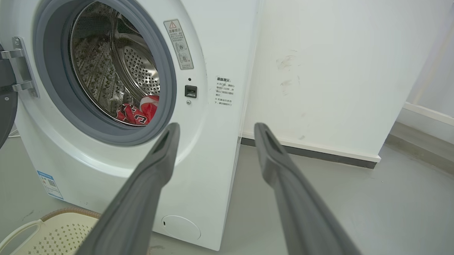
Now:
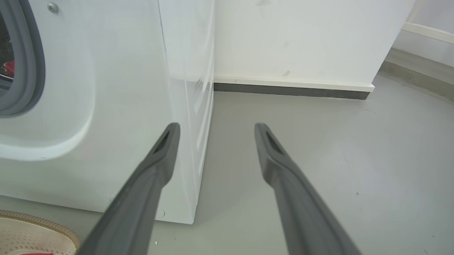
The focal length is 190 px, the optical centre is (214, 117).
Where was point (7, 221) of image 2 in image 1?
[91, 219]
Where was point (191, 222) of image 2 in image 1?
[217, 249]
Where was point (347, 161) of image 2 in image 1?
[352, 221]
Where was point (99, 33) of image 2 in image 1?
[211, 118]
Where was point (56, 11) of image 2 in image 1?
[189, 103]
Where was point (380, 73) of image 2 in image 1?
[389, 146]
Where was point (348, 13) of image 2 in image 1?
[353, 98]
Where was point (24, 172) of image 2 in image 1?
[111, 185]
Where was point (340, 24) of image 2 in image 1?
[347, 105]
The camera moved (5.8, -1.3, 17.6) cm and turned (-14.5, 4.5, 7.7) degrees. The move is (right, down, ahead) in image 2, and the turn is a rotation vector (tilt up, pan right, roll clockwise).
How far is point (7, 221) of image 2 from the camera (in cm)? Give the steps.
Same point in image 1: (91, 219)
Lens distortion: too large to triangulate
Depth by eye ≈ 32.0 cm
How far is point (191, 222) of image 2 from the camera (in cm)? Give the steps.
Same point in image 1: (217, 249)
Lens distortion: small
With the camera's turn undone = (217, 249) rotated by (14.5, -4.5, -7.7) degrees = (215, 187)
Disparity in y = 187 − 222 = -35 px
Pixels from centre = 187 − 117 = 70 px
Depth = (focal length × move down − pixels from centre × move ahead) / disparity = (190 × (-1.3) − 70 × 17.6) / (-35) = (-247 − 1232) / (-35) = -1479 / (-35) = 42.3 cm
